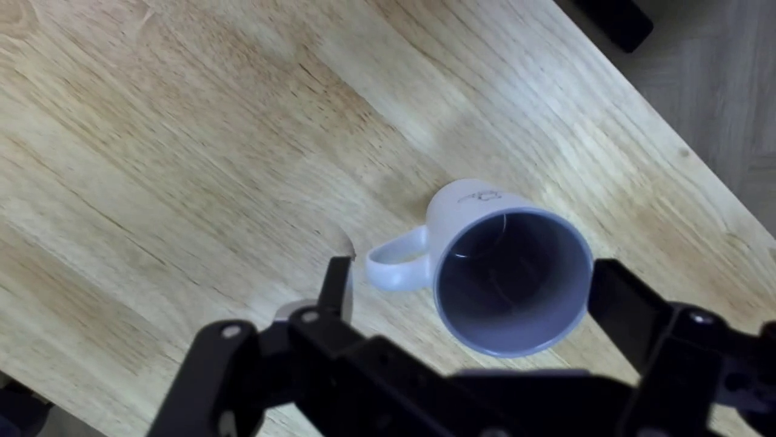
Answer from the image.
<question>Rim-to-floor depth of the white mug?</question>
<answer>about 11.8 centimeters</answer>
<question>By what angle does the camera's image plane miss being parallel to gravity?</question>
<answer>about 75°</answer>
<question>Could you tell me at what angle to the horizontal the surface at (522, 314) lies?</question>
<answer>about 89°</answer>
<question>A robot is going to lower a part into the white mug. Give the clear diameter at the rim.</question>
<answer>about 7.6 centimeters</answer>
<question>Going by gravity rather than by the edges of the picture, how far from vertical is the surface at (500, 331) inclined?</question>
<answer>about 4°</answer>
